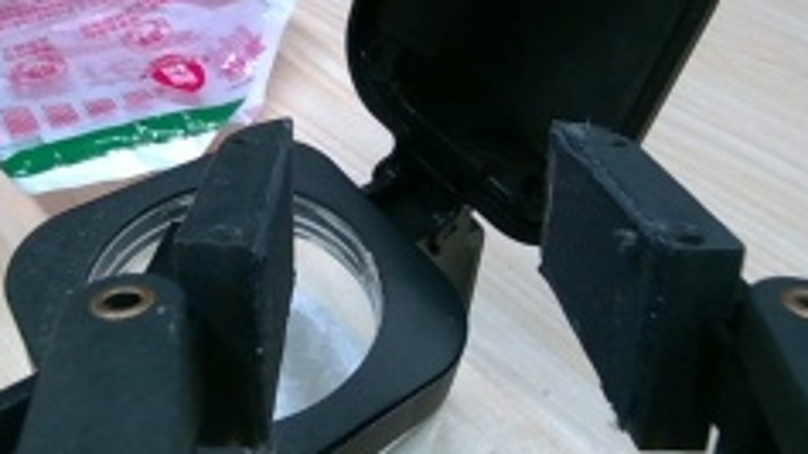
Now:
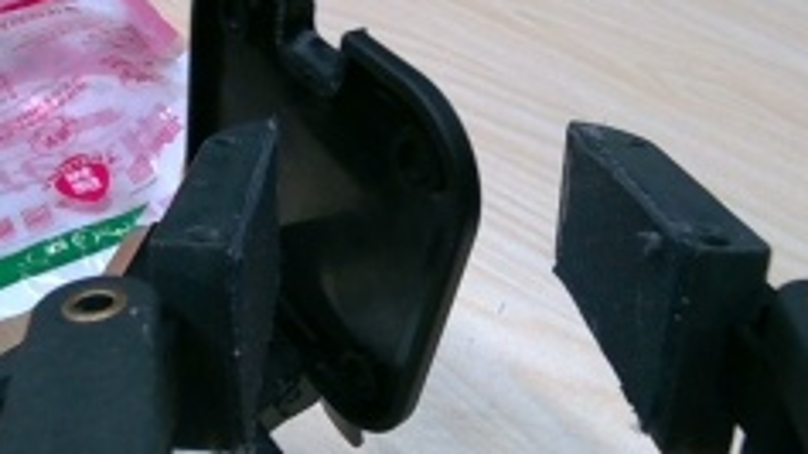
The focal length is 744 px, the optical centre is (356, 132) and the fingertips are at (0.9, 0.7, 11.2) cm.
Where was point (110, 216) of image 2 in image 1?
[208, 106]
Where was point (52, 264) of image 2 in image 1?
[153, 141]
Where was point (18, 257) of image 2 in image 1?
[120, 131]
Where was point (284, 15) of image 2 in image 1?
out of view
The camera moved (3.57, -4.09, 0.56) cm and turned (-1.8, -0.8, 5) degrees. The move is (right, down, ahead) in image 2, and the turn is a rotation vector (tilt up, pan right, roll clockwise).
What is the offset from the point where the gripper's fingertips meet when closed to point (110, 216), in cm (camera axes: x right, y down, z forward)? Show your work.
Match in image 1: (208, 106)
Lens distortion: small
Without the rotation = (208, 106) rotated by (1.8, 0.8, -5) degrees = (216, 95)
Shift in y = 95 - 216 = -121 px
Pixels from centre = 95 - 132 = -37 px
Depth = (focal length * move down - pixels from centre * move ahead) / shift = (744 * (-4.09) - (-37) * 0.56) / (-121) = (-3042.96 - (-20.72)) / (-121) = -3022.24 / (-121) = 25.0 cm
Right of the camera = (x - centre x) * depth / focal length = (110 - 356) * 25.0 / 744 = -8.3 cm
Down from the camera = (y - centre y) * depth / focal length = (216 - 132) * 25.0 / 744 = 2.8 cm
From the fingertips = (right, down, depth) - fingertips = (-8.3, 2.8, 25.0) - (0.9, 0.7, 11.2) = (-9.2, 2.1, 13.8) cm
If I closed now, would that point be between the fingertips? no
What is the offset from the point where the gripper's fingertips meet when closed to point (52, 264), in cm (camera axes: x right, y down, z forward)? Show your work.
Match in image 1: (153, 141)
Lens distortion: small
Without the rotation = (153, 141) rotated by (1.8, 0.8, -5) degrees = (165, 135)
Shift in y = 135 - 264 = -129 px
Pixels from centre = 135 - 132 = 3 px
Depth = (focal length * move down - pixels from centre * move ahead) / shift = (744 * (-4.09) - 3 * 0.56) / (-129) = (-3042.96 - 1.68) / (-129) = -3044.64 / (-129) = 23.6 cm
Right of the camera = (x - centre x) * depth / focal length = (52 - 356) * 23.6 / 744 = -9.6 cm
Down from the camera = (y - centre y) * depth / focal length = (264 - 132) * 23.6 / 744 = 4.2 cm
From the fingertips = (right, down, depth) - fingertips = (-9.6, 4.2, 23.6) - (0.9, 0.7, 11.2) = (-10.5, 3.5, 12.4) cm
If I closed now, would that point be between the fingertips? no
